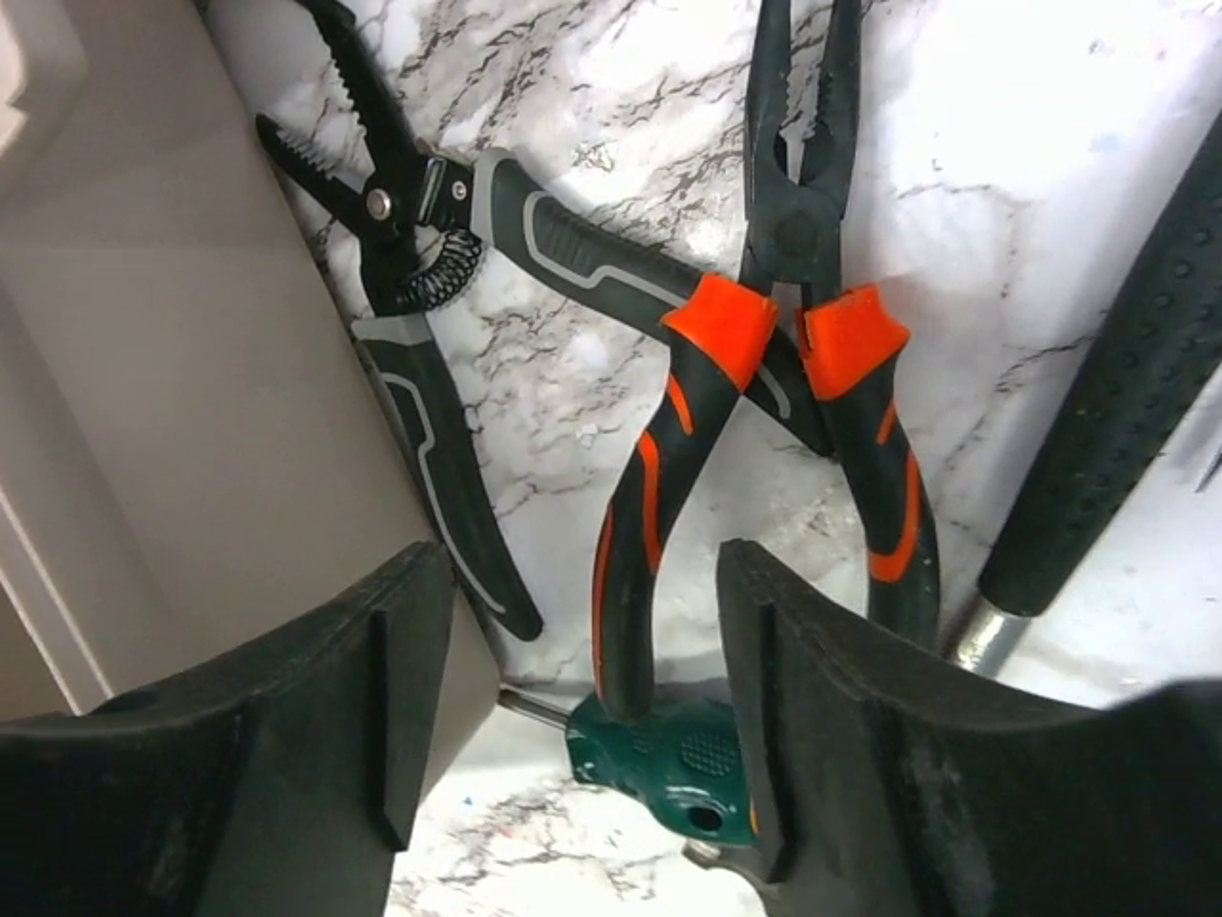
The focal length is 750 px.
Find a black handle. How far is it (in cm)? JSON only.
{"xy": [401, 344], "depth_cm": 20.4}
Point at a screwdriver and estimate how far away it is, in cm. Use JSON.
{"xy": [676, 763], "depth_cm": 18.4}
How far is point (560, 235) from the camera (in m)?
0.172
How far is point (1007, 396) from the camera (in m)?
0.149
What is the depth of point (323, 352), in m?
0.204
